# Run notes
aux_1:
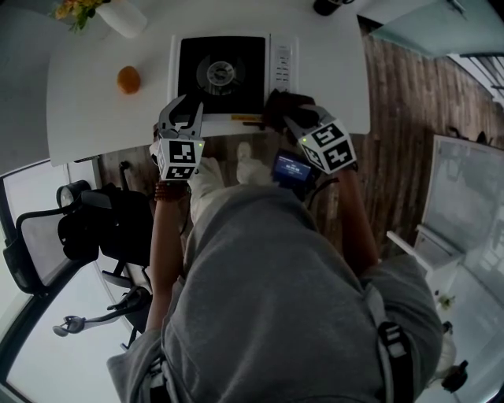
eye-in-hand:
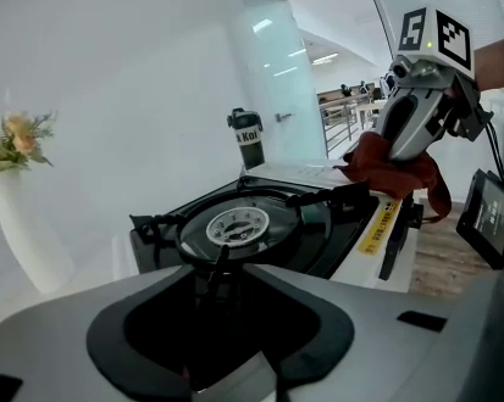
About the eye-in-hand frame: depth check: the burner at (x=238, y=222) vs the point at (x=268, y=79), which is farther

point at (x=268, y=79)

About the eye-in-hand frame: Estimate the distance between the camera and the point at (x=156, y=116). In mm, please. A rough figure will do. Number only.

852

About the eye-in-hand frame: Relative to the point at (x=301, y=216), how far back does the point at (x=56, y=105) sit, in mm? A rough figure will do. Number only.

307

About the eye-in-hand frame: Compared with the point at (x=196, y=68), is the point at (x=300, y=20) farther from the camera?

Yes

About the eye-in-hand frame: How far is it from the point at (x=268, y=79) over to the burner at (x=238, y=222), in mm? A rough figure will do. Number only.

1540

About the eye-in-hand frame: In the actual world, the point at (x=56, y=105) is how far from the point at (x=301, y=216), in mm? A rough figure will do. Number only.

1088

